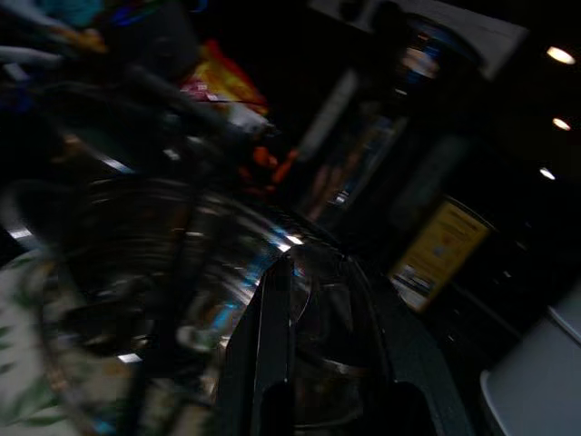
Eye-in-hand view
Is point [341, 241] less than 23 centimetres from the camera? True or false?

False

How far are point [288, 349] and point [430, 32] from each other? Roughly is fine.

Estimated: 31 centimetres.

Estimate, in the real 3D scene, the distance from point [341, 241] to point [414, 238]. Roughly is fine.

~11 centimetres

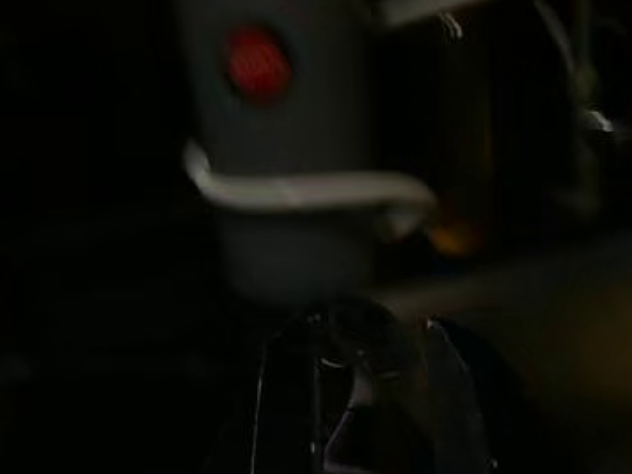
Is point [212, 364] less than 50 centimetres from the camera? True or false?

True

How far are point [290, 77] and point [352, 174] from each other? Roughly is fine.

Estimated: 7 centimetres.

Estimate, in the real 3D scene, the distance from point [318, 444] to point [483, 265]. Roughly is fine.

~47 centimetres

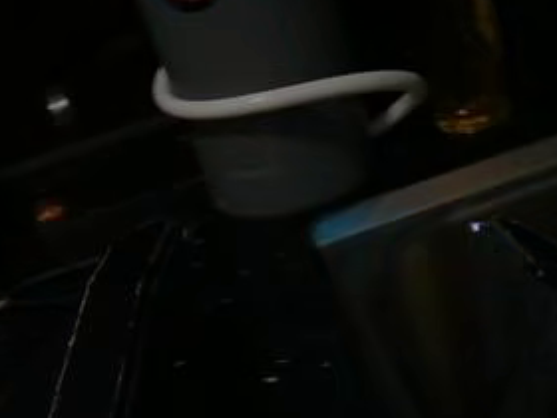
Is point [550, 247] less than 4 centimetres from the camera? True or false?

False

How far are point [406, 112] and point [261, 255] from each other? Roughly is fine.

Estimated: 14 centimetres.

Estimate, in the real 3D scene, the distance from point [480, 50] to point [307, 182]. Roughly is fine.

~14 centimetres

